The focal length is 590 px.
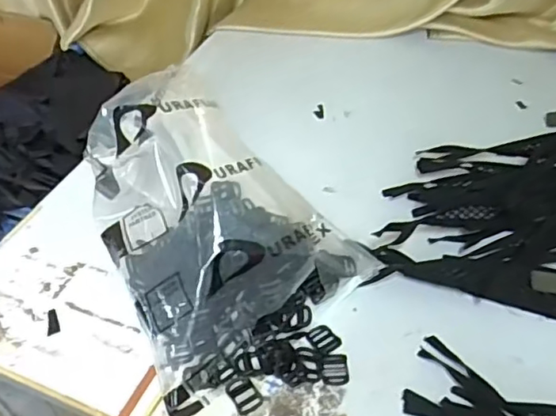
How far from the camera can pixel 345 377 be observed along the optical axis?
0.574 meters

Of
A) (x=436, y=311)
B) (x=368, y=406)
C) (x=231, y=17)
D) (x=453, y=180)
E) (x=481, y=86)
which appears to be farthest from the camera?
(x=231, y=17)

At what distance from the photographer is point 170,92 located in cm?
68.1

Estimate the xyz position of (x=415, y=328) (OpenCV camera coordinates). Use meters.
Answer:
(0.142, 0.125, 0.612)

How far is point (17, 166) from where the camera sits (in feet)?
3.191

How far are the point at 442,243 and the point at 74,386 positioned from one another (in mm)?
423

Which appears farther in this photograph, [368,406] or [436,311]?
[436,311]

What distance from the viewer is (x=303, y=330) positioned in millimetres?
611

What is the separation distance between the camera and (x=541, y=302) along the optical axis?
2.056 feet

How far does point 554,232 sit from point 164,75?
18.88 inches

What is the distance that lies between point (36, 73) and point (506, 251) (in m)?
0.976

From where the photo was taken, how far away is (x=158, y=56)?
1.288 m

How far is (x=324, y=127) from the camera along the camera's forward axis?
85.4 centimetres

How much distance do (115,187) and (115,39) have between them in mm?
763

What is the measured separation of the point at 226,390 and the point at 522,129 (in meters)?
0.534

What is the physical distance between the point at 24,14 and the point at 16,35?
61mm

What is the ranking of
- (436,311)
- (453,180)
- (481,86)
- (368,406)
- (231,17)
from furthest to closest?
(231,17)
(481,86)
(453,180)
(436,311)
(368,406)

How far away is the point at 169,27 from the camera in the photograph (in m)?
1.240

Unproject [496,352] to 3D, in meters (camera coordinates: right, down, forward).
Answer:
(0.222, 0.147, 0.602)

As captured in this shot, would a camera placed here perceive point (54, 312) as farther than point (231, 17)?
No

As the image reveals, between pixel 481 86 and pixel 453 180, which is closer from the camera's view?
pixel 453 180

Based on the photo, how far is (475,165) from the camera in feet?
2.459

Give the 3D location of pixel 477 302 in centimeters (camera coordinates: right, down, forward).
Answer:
(21.0, 10.0, 62.3)
